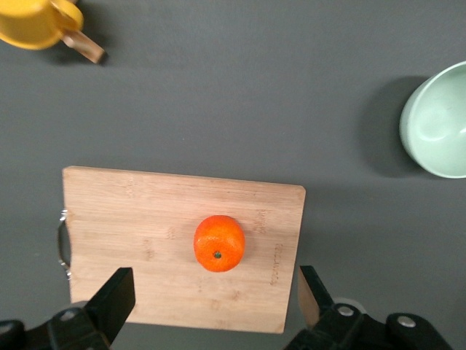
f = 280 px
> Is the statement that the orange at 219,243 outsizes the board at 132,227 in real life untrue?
yes
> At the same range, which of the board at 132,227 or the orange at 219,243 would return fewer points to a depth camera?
the orange
